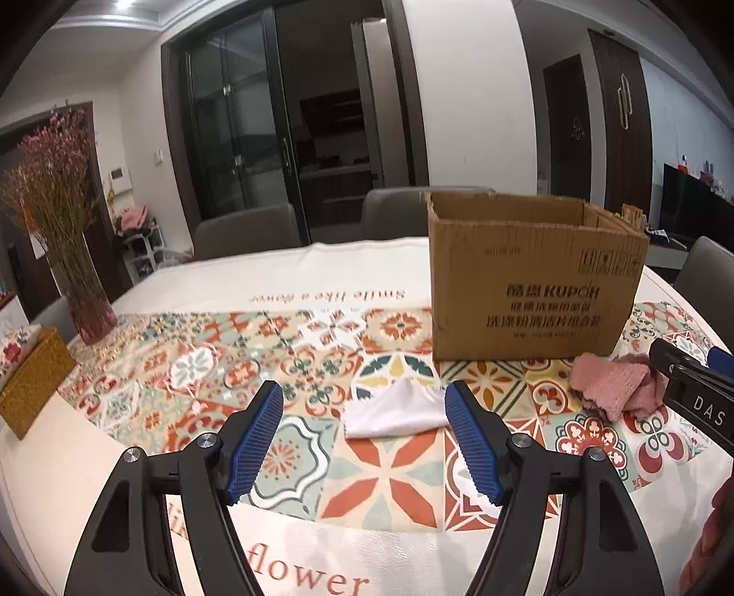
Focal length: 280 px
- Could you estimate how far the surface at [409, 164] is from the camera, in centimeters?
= 132.1
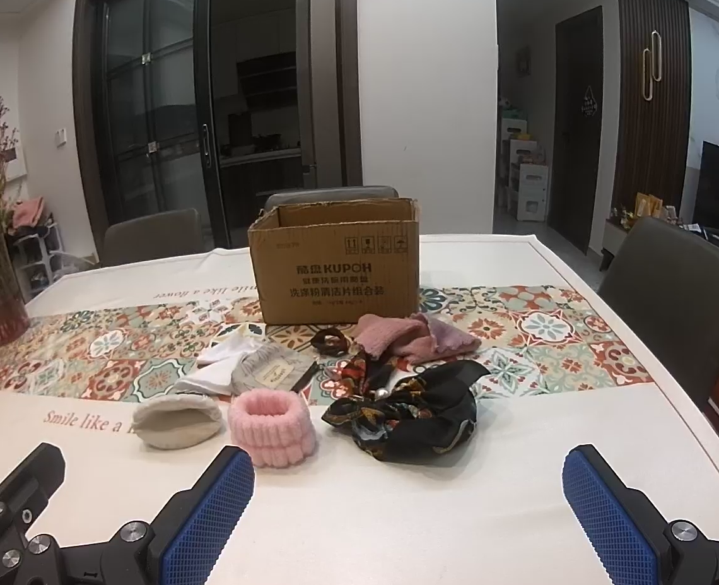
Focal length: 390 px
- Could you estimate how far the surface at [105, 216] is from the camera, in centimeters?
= 190.9
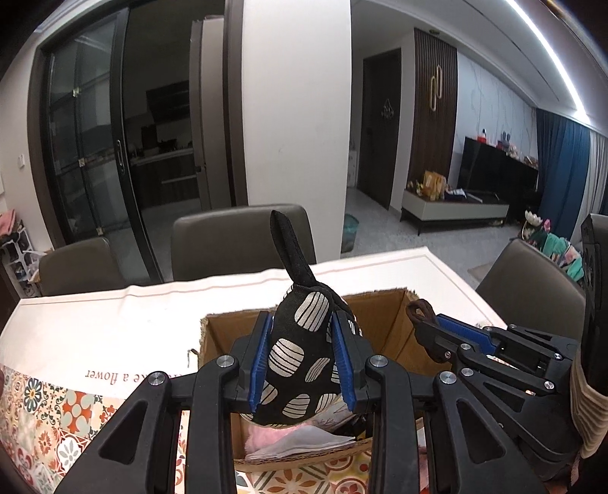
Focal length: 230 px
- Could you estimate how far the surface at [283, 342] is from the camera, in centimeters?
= 9.7
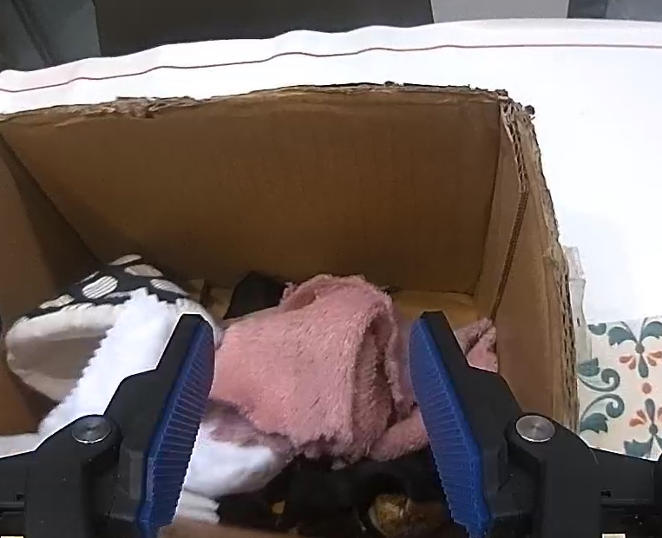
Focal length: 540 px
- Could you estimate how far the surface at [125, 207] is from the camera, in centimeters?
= 25.4
